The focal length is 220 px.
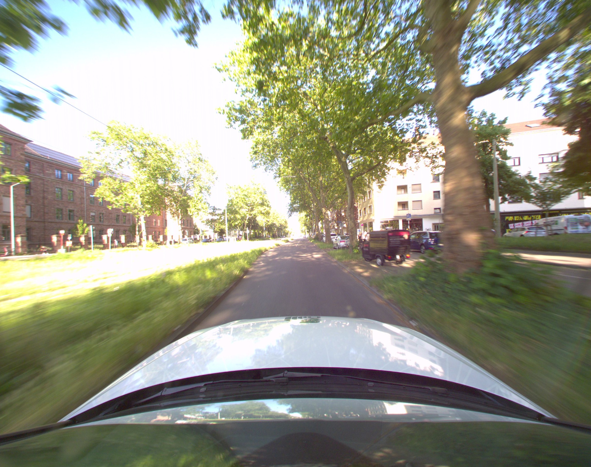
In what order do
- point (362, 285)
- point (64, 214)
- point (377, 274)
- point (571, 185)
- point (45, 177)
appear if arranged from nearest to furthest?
1. point (362, 285)
2. point (377, 274)
3. point (571, 185)
4. point (45, 177)
5. point (64, 214)

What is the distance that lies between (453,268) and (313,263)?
7.59 meters

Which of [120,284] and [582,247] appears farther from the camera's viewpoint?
[582,247]

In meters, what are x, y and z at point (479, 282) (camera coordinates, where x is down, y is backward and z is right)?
(0.81, -3.62, 2.95)

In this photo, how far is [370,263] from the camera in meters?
10.2

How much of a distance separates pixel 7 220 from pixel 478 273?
163 ft

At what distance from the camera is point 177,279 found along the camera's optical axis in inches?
267

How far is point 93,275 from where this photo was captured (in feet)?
27.7

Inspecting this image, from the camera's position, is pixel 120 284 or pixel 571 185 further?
pixel 571 185

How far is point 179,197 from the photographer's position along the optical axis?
41542mm

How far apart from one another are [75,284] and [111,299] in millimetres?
5120

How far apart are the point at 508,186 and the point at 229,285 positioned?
28.2 meters

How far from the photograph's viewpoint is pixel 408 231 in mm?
9639

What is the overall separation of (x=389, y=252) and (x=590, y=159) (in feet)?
39.2

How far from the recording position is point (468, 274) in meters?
4.16

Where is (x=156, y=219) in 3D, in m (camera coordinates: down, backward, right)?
(-3.96, -68.62, -44.29)

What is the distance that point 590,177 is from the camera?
11561 millimetres

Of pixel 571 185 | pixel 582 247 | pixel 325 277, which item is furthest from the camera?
pixel 571 185

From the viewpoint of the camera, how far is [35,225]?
123ft

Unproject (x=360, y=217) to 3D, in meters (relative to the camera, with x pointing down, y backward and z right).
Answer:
(-3.27, -51.27, 14.14)

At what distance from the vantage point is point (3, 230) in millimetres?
29326

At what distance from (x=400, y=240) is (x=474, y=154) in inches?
211

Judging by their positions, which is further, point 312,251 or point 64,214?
point 64,214
